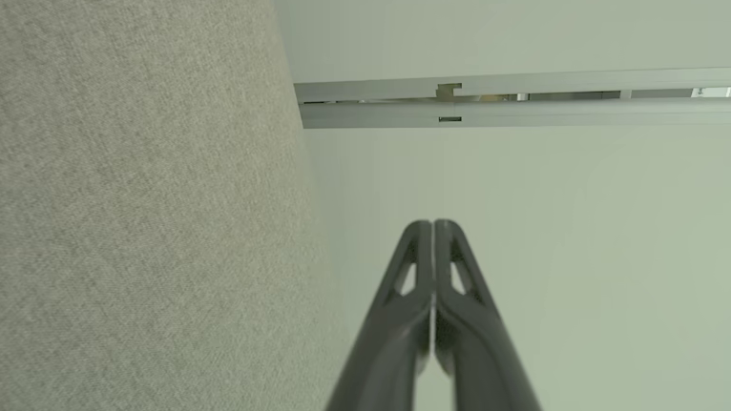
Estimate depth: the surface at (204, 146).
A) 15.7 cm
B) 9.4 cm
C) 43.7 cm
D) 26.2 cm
D)
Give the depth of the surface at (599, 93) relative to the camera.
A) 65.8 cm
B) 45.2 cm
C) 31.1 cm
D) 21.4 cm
A)
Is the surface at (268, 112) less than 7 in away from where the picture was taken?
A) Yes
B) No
B)
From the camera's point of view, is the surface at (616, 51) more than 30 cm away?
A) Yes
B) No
A)
